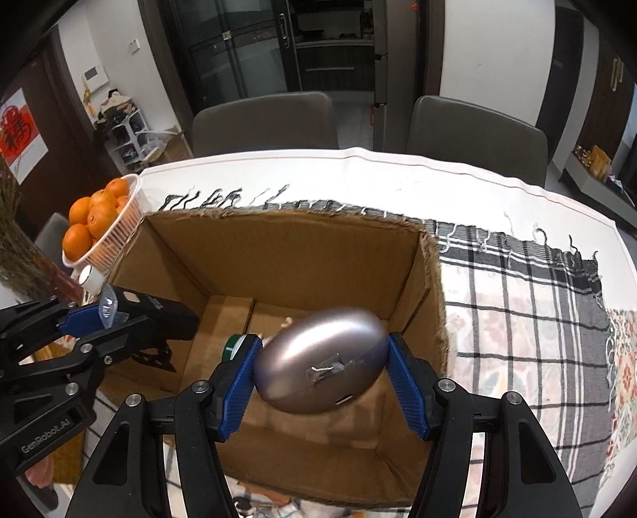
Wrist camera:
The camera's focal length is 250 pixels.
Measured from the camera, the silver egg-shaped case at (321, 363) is 9.1 cm away.
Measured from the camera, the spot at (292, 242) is 17.0 cm away.
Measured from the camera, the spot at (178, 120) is 119.1 cm away.
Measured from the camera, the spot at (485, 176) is 38.2 cm away.
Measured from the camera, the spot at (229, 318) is 26.7 cm away.
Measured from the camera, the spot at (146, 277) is 18.4 cm away.
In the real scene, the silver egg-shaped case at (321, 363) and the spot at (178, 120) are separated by 179.7 cm, point to point.
